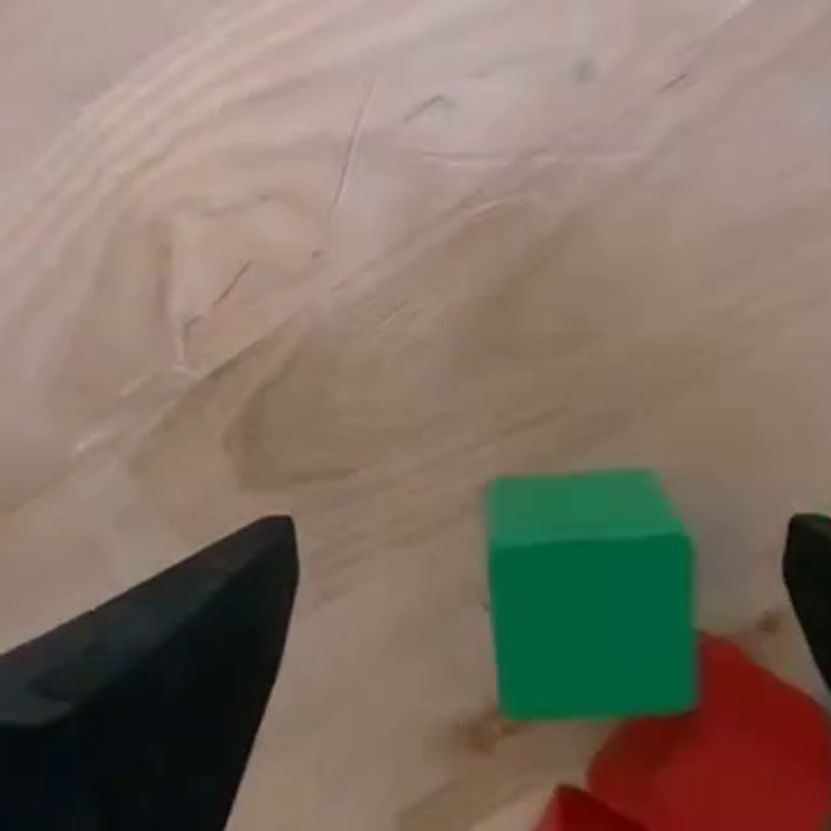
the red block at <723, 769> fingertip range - 0.056 meters
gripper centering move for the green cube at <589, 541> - 0.008 meters right; 0.004 meters up
